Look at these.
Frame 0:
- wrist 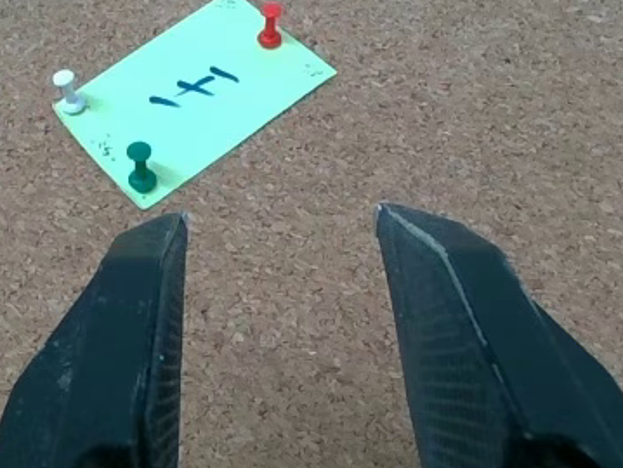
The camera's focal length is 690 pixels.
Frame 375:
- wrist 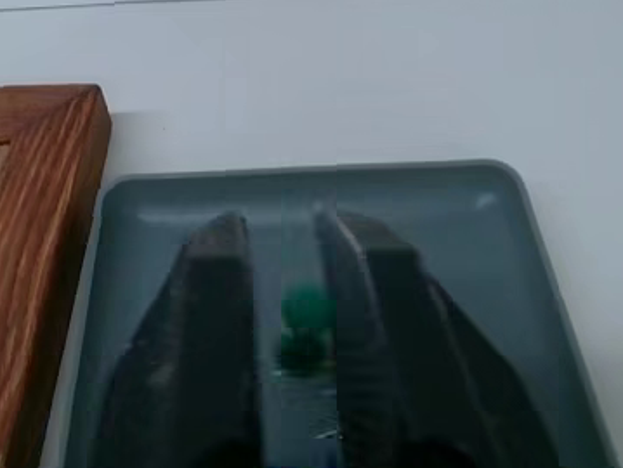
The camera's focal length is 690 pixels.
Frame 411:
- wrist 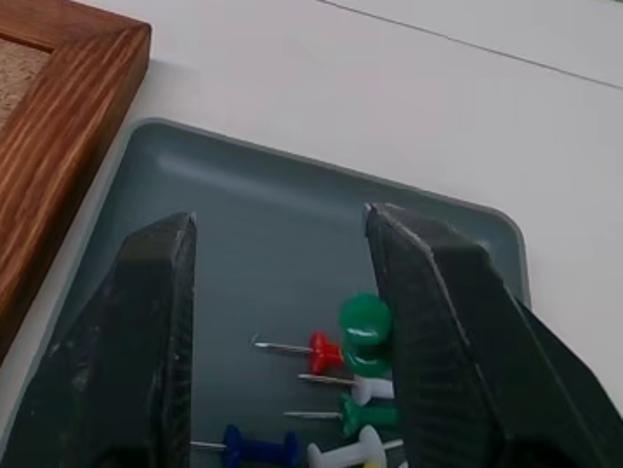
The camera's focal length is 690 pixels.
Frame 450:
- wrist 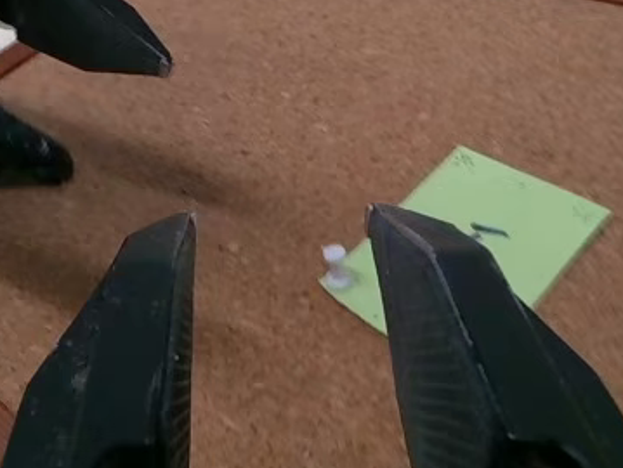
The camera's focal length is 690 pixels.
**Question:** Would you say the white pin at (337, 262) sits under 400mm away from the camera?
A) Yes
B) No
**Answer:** A

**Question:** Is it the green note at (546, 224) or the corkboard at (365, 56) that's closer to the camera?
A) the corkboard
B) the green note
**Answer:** B

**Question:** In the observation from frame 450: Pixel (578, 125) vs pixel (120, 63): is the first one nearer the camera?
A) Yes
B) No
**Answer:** B

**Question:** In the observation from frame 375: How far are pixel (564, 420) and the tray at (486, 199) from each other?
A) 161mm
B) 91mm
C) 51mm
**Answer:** C

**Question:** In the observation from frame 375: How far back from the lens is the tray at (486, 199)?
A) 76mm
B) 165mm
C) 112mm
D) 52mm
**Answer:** B

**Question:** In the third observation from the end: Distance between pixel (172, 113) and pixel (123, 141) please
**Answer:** 16mm

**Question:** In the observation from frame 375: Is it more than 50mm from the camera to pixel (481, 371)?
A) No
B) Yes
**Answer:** B

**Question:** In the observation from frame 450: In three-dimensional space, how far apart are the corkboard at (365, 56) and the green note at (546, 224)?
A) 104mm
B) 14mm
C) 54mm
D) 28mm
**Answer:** A

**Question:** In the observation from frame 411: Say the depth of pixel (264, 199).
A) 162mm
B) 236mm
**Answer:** A

